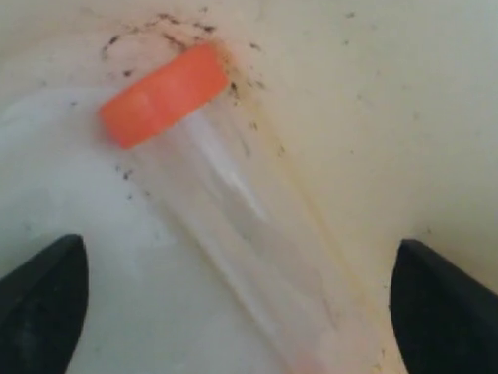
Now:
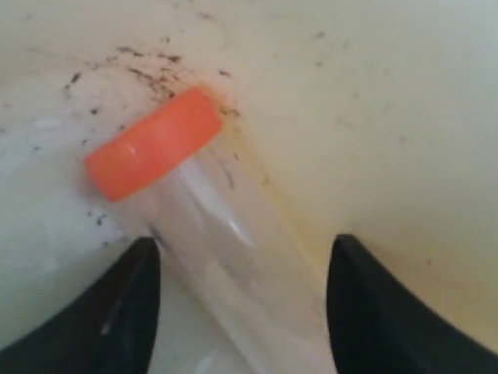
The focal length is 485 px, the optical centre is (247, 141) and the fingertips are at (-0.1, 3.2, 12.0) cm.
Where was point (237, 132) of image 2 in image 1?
[259, 104]
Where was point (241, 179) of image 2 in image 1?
[257, 148]
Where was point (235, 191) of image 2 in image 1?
[250, 160]
